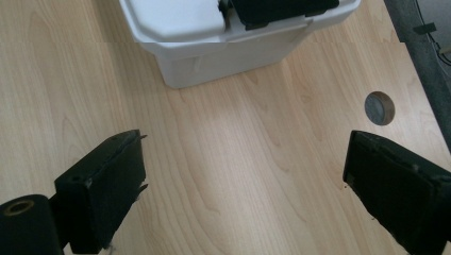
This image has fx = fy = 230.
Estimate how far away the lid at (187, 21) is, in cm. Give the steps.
Real size ≈ 5.5 cm
Edges: (136, 21), (223, 21)
Size in the image = 223 − 136 = 87 px
Depth = focal length × real size ÷ size in the image = 230 × 5.5 ÷ 87 = 14.5 cm
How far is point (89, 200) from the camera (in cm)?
6.0
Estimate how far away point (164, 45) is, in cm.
14.9
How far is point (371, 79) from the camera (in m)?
0.327
